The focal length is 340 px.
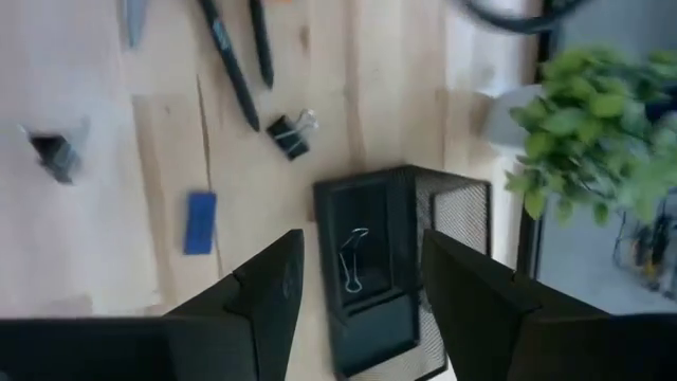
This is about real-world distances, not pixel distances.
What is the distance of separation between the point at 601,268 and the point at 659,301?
31.75 inches

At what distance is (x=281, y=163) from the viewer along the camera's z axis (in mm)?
283

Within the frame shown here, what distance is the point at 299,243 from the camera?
3.77 inches

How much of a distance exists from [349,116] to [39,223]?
0.23 m

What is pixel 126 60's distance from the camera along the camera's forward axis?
0.22 m

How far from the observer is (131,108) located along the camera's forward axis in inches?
9.07

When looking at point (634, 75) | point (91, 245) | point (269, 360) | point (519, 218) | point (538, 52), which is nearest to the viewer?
point (269, 360)

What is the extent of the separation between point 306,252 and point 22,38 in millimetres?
239

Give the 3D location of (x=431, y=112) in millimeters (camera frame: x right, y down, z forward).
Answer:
(92, -76, 339)

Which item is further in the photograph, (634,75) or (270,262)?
(634,75)

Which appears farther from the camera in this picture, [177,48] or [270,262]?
[177,48]

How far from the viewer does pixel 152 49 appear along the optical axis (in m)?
0.23

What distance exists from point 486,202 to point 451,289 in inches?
7.60

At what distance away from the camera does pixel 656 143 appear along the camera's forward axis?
23.0 centimetres

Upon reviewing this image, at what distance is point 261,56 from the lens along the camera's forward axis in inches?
10.19

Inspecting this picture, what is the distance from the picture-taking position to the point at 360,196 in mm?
312

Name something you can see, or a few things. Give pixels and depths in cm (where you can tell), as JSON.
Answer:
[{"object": "black mesh organizer", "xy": [459, 212]}, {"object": "black binder clip", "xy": [288, 134], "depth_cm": 27.4}, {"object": "blue eraser", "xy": [199, 221], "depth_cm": 26.1}]

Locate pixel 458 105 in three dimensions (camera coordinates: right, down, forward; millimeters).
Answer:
(124, -86, 351)
